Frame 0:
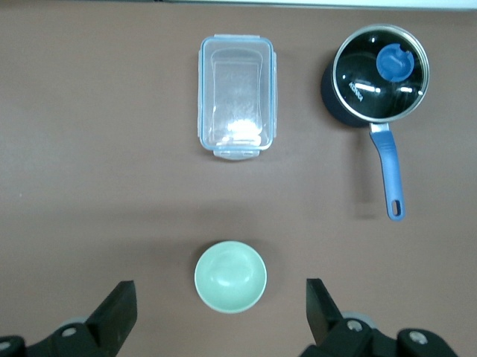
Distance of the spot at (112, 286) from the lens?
~58.4 centimeters
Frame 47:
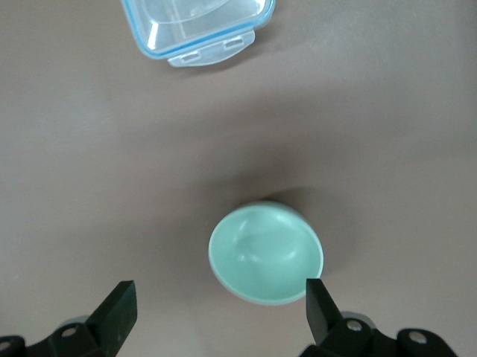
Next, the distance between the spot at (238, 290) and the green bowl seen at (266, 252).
~6.2 centimeters
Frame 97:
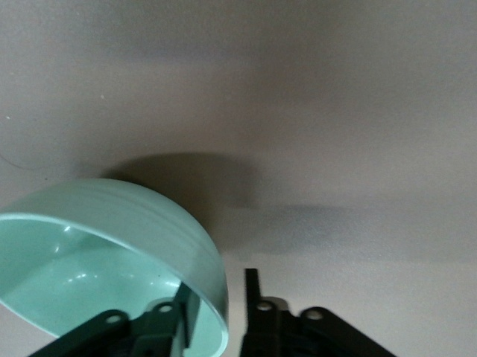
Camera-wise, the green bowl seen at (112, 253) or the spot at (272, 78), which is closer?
the spot at (272, 78)
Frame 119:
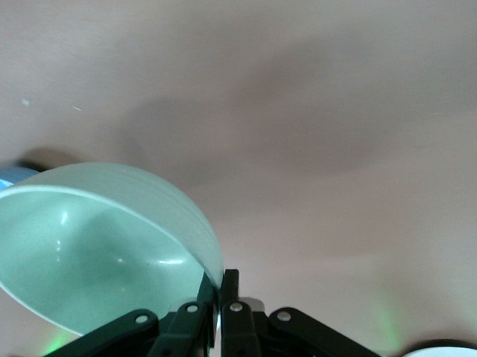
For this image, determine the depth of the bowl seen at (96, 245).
~18.5 centimeters
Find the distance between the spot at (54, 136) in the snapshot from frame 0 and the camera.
~57.7 centimeters
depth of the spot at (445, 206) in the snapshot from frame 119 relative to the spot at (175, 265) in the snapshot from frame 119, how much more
~12.4 centimeters
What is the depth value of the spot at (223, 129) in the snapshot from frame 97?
~13.1 centimeters
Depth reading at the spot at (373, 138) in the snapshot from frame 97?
~12.0 centimeters
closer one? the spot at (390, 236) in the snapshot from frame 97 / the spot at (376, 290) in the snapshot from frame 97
the spot at (390, 236) in the snapshot from frame 97
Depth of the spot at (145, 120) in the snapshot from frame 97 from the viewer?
~13.6 centimeters
